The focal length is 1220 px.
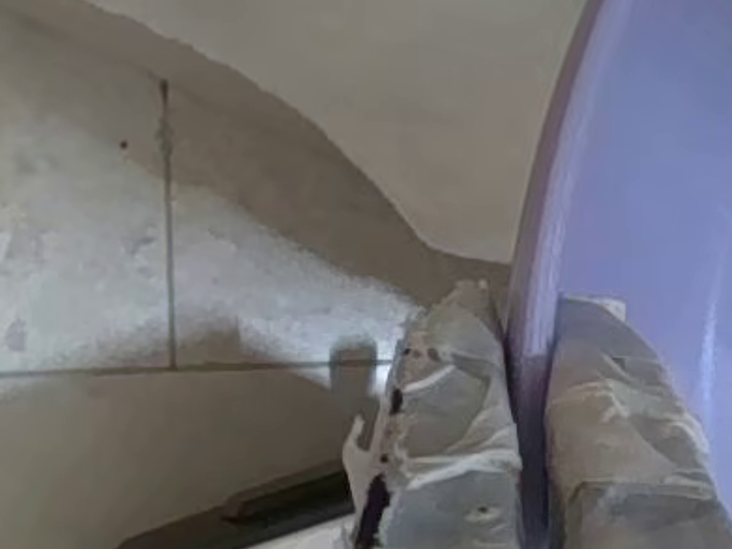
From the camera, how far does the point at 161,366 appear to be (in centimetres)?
66.7

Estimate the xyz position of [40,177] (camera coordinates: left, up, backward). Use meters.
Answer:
(0.168, 0.049, -0.652)

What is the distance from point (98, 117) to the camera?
2.162 feet

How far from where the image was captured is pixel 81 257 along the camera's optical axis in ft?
2.155

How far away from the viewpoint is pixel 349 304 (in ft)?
2.279

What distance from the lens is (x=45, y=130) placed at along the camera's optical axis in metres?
0.653

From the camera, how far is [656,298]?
0.157 meters

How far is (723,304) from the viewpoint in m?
0.162

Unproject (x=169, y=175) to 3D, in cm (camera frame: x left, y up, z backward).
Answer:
(10.4, 5.1, -66.9)

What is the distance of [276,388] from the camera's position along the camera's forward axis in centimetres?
68.3

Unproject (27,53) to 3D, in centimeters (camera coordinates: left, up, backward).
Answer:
(17.2, 11.1, -65.0)

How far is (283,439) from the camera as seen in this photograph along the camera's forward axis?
0.685 metres
